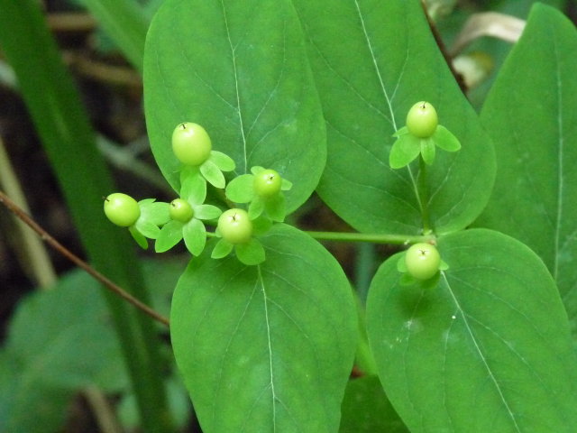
**How wide is the green stem at <370, 237>, so I know how far to open the claw? Tell me briefly.**
Maybe 0.002 metres.

